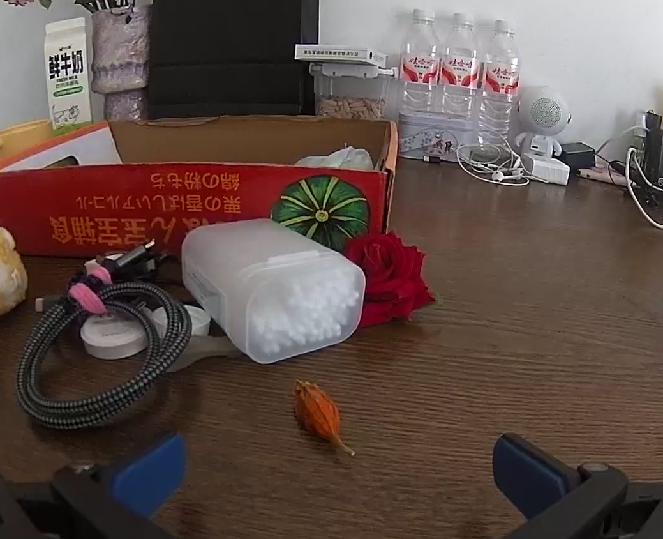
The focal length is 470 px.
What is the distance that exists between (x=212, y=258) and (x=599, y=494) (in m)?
0.190

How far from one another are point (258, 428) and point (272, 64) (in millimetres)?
594

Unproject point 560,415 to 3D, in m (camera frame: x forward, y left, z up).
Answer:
(0.191, -0.105, -0.064)

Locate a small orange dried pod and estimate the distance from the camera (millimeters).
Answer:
[320, 416], 176 millimeters

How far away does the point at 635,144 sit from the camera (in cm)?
66.3

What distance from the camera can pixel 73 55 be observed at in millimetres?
633

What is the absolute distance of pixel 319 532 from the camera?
0.138 m

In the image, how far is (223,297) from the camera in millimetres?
208

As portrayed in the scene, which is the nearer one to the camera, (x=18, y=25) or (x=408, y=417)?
(x=408, y=417)

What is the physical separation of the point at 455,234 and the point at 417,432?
0.772ft

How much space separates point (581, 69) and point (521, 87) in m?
0.117

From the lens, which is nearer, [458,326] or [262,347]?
[262,347]

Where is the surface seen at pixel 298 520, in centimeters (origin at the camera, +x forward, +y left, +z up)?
(14.2, 1.1, -8.3)

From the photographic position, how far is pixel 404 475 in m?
0.162

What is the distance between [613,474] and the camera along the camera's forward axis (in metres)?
0.075

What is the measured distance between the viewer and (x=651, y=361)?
231mm

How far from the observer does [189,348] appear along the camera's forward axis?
0.706 feet

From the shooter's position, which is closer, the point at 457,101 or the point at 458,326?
the point at 458,326
